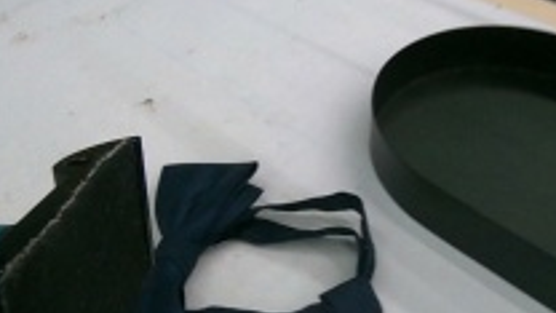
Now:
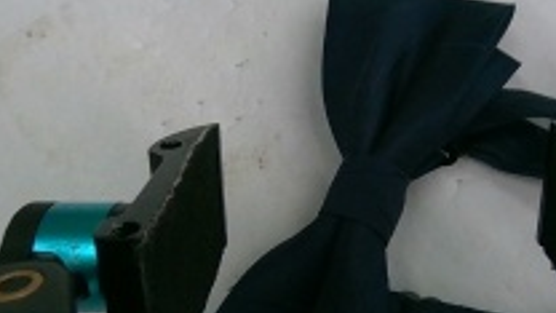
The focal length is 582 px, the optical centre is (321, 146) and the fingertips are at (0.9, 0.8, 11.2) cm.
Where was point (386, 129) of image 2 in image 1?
[187, 221]
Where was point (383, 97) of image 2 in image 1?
[187, 210]
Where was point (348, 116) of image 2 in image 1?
[167, 216]
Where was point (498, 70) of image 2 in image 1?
[250, 193]
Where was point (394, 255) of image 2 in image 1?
[194, 292]
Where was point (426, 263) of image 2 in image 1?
[213, 294]
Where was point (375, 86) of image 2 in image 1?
[183, 204]
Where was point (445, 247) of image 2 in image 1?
[224, 285]
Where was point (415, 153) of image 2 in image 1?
[202, 230]
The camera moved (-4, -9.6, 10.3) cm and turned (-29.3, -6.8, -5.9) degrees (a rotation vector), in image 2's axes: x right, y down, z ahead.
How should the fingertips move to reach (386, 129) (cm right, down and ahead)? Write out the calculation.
Same point in image 1: (187, 221)
Lens distortion: small
With the camera's turn undone = (187, 221) rotated by (29.3, 6.8, 5.9) degrees = (261, -99)
Parallax in y = -99 - 129 = -228 px
Pixels from centre = -99 - 146 = -245 px
Depth = (focal length * move down - pixels from centre * move ahead) / parallax = (582 * (-9.6) - (-245) * 10.3) / (-228) = (-5587.2 - (-2523.5)) / (-228) = -3063.7 / (-228) = 13.4 cm
Right of the camera = (x - centre x) * depth / focal length = (386 - 321) * 13.4 / 582 = 1.5 cm
Down from the camera = (y - centre y) * depth / focal length = (129 - 146) * 13.4 / 582 = -0.4 cm
Offset = (right, down, depth) - fingertips = (1.5, -0.4, 13.4) - (0.9, 0.8, 11.2) = (0.6, -1.2, 2.2) cm
Would closing now pinch that exact spot? no
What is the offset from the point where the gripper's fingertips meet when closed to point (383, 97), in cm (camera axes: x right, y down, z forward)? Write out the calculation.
Same point in image 1: (187, 210)
Lens distortion: small
With the camera's turn undone = (187, 210) rotated by (29.3, 6.8, 5.9) degrees = (261, -111)
Parallax in y = -111 - 97 = -208 px
Pixels from centre = -111 - 146 = -257 px
Depth = (focal length * move down - pixels from centre * move ahead) / parallax = (582 * (-9.6) - (-257) * 10.3) / (-208) = (-5587.2 - (-2647.1)) / (-208) = -2940.1 / (-208) = 14.1 cm
Right of the camera = (x - centre x) * depth / focal length = (383 - 321) * 14.1 / 582 = 1.5 cm
Down from the camera = (y - centre y) * depth / focal length = (97 - 146) * 14.1 / 582 = -1.2 cm
Offset = (right, down, depth) - fingertips = (1.5, -1.2, 14.1) - (0.9, 0.8, 11.2) = (0.6, -2.0, 2.9) cm
Would closing now pinch that exact spot? no
